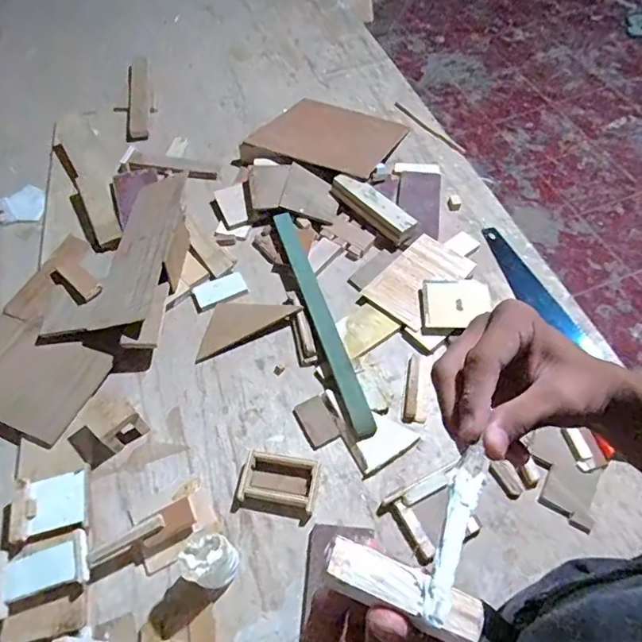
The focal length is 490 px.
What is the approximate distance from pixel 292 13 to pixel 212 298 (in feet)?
3.97

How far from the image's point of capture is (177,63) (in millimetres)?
1461

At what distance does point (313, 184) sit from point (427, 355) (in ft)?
1.54

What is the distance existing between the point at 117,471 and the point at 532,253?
2.892 feet

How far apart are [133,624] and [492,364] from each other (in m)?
0.69

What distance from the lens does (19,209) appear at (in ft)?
3.79

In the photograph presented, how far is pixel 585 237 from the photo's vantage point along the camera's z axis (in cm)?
175.2

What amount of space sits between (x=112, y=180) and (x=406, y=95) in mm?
775

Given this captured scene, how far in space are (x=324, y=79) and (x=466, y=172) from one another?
1.761 feet

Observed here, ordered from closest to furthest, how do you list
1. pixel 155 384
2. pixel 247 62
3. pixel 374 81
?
pixel 155 384
pixel 374 81
pixel 247 62

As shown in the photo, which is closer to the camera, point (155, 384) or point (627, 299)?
point (155, 384)

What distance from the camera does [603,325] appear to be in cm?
154.9

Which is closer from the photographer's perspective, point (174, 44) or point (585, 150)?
point (174, 44)

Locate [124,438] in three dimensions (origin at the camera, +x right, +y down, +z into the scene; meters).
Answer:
(-0.340, 0.203, 0.846)

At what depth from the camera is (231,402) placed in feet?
2.83

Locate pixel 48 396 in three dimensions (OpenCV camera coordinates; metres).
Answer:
(-0.478, 0.133, 0.859)

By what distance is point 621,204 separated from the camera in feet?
5.89

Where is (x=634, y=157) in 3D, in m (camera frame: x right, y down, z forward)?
(1.217, -0.634, 1.898)

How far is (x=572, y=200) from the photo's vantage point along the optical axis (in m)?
1.86

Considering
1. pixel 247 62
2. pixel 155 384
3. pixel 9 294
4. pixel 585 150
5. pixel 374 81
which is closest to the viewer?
pixel 155 384

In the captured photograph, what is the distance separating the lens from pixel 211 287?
3.254 feet

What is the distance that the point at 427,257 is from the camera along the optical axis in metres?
0.99

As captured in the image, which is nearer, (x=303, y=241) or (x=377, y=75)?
(x=303, y=241)
